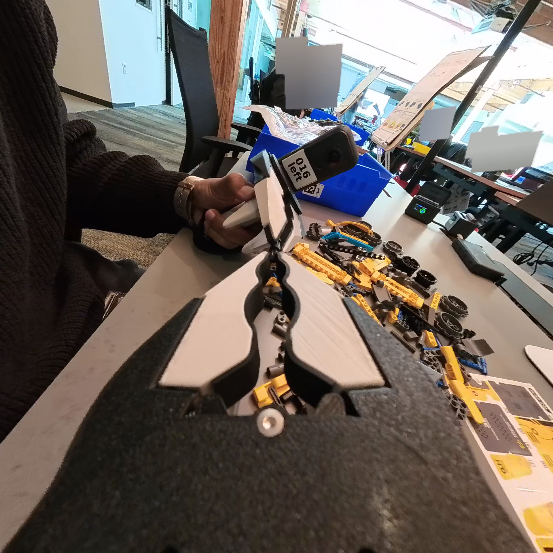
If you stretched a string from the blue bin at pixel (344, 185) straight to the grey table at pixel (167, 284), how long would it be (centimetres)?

40.8 centimetres

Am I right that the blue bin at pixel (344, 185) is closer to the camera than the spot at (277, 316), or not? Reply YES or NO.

NO

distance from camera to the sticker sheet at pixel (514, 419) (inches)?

8.9 inches

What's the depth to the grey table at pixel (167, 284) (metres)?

0.232 metres

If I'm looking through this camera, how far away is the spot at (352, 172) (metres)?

0.466 metres

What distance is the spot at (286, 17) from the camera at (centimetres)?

448.7 centimetres

